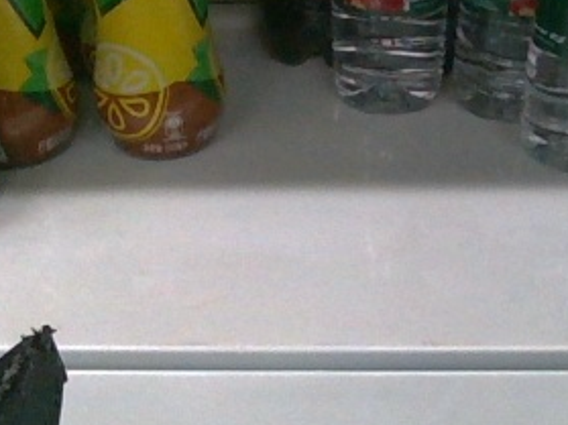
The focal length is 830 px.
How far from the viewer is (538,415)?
301 millimetres

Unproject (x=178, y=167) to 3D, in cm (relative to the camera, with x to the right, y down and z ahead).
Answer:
(-5.3, -2.3, 41.6)

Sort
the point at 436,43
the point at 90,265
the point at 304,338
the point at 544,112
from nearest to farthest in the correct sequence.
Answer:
1. the point at 304,338
2. the point at 90,265
3. the point at 544,112
4. the point at 436,43

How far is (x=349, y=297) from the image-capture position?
0.329 metres

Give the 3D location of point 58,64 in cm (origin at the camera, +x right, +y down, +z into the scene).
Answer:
(-11.1, -7.4, 40.7)

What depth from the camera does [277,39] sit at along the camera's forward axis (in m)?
0.516

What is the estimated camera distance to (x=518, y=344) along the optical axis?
0.302 m

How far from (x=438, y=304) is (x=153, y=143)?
0.169m

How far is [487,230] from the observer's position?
36.5cm

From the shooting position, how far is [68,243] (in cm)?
36.4

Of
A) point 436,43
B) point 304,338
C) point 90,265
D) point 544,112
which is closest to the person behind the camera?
point 304,338

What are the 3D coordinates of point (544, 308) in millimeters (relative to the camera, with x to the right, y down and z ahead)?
(102, 38, 319)

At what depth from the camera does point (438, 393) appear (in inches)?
11.76

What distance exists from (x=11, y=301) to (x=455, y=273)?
18.0cm

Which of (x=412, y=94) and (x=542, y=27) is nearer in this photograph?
(x=542, y=27)

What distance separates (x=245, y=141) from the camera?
0.438 metres

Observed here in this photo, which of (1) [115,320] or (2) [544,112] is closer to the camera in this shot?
(1) [115,320]

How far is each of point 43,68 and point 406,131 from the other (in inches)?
7.47

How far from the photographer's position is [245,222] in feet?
1.227

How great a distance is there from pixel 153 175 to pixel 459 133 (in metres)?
0.165

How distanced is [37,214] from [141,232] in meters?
0.052

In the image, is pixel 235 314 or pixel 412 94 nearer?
pixel 235 314

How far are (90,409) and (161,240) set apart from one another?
85 mm
